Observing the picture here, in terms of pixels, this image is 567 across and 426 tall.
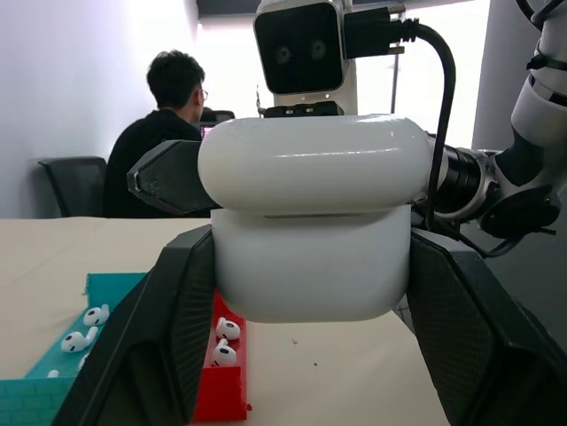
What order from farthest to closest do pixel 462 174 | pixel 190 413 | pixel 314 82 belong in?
1. pixel 462 174
2. pixel 314 82
3. pixel 190 413

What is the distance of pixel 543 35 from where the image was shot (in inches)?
9.96

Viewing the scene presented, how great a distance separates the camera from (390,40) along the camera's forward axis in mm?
154

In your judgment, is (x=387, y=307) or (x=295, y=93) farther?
(x=295, y=93)

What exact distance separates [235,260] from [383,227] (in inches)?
1.44

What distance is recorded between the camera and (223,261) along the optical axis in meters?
0.088

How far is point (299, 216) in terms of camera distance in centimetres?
8.3

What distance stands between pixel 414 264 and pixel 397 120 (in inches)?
1.43

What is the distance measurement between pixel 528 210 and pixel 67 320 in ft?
1.356

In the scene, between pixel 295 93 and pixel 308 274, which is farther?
pixel 295 93

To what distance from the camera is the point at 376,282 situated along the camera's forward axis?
83mm

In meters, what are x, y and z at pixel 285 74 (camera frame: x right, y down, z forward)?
(0.002, -0.069, 0.172)

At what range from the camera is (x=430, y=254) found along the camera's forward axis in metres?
0.081

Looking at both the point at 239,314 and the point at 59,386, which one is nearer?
the point at 239,314

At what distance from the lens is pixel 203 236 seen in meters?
0.088

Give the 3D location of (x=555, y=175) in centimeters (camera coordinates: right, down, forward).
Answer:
(22.3, -3.2, 28.0)

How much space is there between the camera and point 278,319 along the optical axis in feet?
0.287

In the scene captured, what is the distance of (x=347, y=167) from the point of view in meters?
0.073

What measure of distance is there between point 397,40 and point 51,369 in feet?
0.984

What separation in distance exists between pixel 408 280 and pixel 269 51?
0.129 meters

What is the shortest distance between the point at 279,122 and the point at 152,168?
0.153 feet

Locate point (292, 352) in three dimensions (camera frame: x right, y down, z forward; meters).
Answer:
(0.008, 0.110, 0.278)

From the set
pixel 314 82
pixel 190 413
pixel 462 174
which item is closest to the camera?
pixel 190 413
